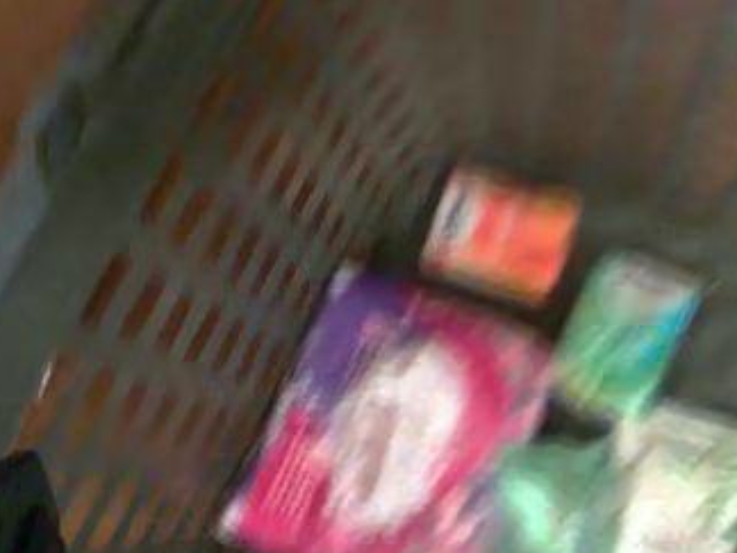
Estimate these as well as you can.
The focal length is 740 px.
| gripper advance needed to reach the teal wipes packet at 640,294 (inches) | 10 |
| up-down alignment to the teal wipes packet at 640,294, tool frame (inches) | 5 down |
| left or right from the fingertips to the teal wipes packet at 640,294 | right |
